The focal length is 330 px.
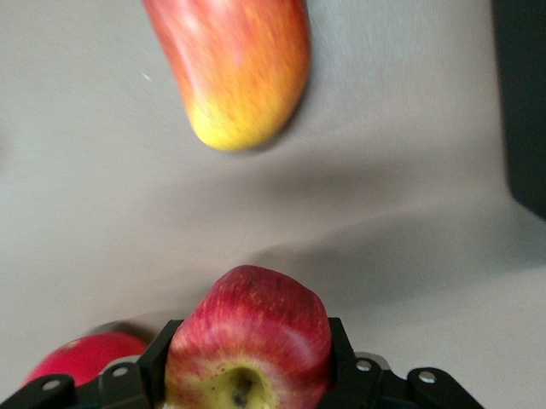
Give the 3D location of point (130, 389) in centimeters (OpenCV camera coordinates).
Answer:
(-4.3, 5.5, 9.8)

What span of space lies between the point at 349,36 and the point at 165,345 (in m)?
0.16

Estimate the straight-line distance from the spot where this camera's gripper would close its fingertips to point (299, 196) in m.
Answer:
0.07

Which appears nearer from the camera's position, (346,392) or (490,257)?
(346,392)

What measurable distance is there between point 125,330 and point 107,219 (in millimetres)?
80

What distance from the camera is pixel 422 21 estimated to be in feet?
0.50

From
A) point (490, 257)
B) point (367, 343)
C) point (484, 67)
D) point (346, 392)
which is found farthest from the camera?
point (367, 343)

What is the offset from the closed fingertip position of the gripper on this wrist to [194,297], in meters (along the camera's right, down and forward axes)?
(-0.042, -0.005, 0.046)

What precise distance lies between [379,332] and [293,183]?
4.29 inches

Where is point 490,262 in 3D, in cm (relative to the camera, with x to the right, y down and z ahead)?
(12.1, 3.1, 18.5)

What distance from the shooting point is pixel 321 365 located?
4.94 inches

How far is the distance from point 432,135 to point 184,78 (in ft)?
0.40

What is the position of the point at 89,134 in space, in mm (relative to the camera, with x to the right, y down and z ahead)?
(-104, -41, 184)

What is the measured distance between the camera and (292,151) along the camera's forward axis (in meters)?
0.18

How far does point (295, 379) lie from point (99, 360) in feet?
0.42

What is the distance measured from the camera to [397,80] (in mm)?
162

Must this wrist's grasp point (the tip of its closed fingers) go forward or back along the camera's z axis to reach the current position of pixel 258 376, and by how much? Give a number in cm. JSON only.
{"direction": "back", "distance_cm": 3.8}

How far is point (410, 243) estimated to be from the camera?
0.19m

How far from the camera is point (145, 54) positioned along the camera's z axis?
6.66 inches

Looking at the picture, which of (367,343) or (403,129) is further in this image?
(367,343)

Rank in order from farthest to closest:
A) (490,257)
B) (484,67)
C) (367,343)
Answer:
(367,343) > (490,257) > (484,67)

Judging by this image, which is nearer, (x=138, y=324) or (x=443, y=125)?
(x=443, y=125)

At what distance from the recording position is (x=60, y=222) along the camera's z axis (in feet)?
0.67

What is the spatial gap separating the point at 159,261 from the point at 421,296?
16.0 centimetres

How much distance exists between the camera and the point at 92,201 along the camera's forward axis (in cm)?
19.7

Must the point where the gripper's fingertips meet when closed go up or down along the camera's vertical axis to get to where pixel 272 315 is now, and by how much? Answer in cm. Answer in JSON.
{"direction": "up", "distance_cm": 2.0}

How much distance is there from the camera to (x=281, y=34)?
118 millimetres
